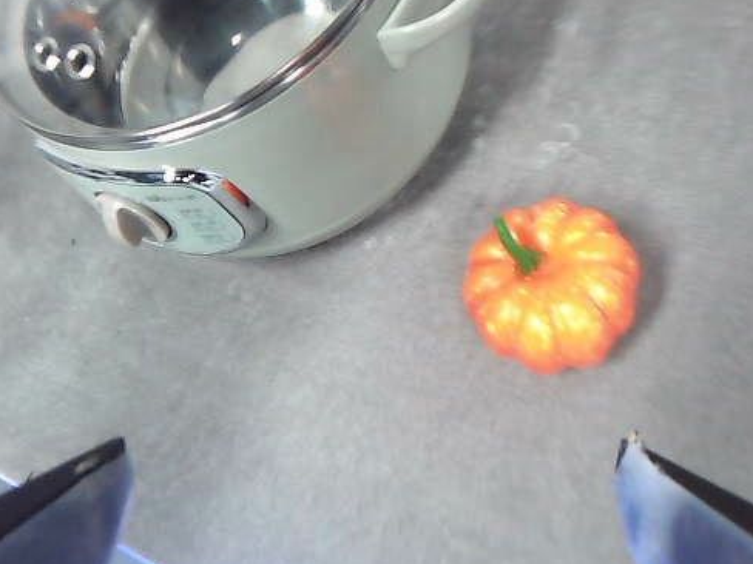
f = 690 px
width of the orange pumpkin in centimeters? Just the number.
7.8
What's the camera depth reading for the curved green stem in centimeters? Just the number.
31.5
